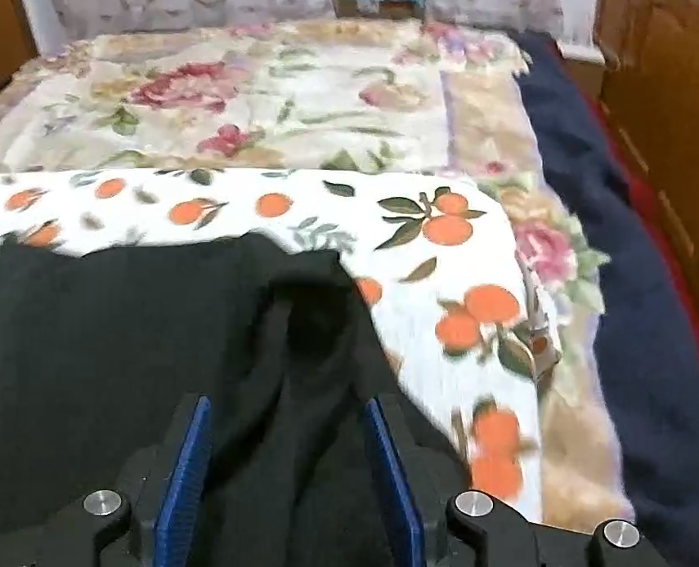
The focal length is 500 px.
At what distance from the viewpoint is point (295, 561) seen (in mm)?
142

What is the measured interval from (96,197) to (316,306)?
0.207 metres

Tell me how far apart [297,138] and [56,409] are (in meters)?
0.731

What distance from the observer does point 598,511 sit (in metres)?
0.395

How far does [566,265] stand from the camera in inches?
24.44

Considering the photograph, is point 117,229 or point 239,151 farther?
point 239,151

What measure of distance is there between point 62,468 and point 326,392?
0.103 meters

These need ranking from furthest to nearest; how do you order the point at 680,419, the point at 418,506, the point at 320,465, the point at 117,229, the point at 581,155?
the point at 581,155, the point at 680,419, the point at 117,229, the point at 320,465, the point at 418,506

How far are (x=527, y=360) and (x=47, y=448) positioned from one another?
20.2cm

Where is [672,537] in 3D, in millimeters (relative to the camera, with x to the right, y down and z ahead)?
(308, 233, 362)

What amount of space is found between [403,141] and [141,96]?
0.584 m

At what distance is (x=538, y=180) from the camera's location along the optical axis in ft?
2.476

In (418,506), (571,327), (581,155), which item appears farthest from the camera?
(581,155)

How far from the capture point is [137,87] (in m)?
1.027

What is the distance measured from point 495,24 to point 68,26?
1830 millimetres

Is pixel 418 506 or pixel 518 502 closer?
pixel 418 506

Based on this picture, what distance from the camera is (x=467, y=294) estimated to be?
24.4 centimetres

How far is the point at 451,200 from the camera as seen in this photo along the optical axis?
296 millimetres

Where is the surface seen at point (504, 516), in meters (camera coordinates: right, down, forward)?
(0.027, 0.039, 0.077)

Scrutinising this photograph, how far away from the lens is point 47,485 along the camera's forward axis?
153 millimetres

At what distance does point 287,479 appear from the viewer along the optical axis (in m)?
0.155

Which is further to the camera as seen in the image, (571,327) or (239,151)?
(239,151)

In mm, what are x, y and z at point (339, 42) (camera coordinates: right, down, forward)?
(-14, -578, 1137)
